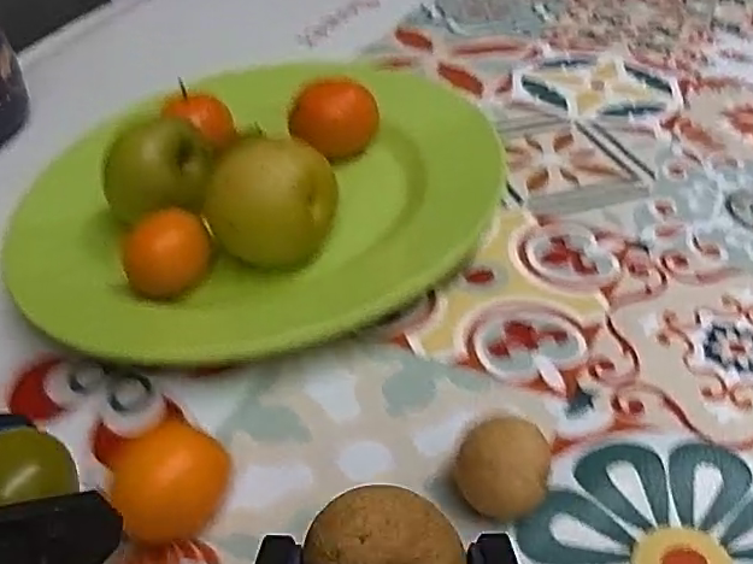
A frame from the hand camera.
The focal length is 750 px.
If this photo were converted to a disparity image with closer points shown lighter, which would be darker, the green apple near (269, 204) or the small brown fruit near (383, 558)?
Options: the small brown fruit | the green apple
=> the green apple
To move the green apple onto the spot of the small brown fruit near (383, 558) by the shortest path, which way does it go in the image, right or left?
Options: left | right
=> right
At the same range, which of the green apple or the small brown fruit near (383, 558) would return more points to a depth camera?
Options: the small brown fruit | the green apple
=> the green apple
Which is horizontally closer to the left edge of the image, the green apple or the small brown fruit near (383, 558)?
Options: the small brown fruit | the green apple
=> the green apple
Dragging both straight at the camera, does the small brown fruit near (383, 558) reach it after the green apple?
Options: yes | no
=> no
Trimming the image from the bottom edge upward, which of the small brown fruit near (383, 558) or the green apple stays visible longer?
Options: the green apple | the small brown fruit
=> the green apple
